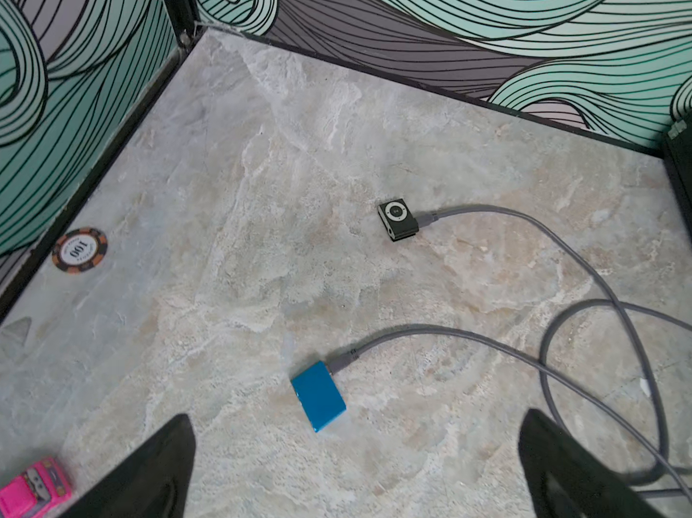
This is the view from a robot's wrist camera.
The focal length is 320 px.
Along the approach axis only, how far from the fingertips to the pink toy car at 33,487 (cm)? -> Close to 5.2 centimeters.
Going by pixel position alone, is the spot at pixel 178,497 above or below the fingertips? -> The spot at pixel 178,497 appears below the fingertips in the camera image.
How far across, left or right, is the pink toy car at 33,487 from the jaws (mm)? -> Estimate: 202 millimeters to the left.
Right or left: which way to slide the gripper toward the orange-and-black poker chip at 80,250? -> My answer: left.
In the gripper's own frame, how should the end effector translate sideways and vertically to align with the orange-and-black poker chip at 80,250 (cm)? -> It's 24.7 centimeters to the left and 5.1 centimeters down.
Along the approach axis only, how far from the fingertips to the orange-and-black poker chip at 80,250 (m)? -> 0.192 meters along the approach axis.
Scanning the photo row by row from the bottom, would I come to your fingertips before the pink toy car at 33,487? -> No.
